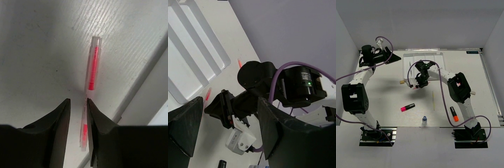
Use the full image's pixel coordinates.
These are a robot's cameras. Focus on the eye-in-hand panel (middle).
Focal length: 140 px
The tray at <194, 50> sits 45.7 centimeters from the camera.
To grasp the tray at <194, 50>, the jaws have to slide left.
